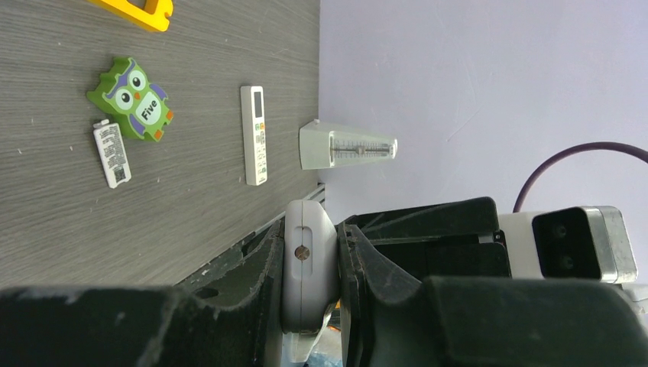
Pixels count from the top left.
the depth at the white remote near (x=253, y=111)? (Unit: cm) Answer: 48.4 centimeters
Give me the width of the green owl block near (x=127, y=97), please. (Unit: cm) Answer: 4.7 centimeters
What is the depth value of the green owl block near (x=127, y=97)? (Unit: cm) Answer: 28.4 centimeters
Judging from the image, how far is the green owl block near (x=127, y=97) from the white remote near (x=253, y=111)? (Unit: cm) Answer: 21.4 centimeters
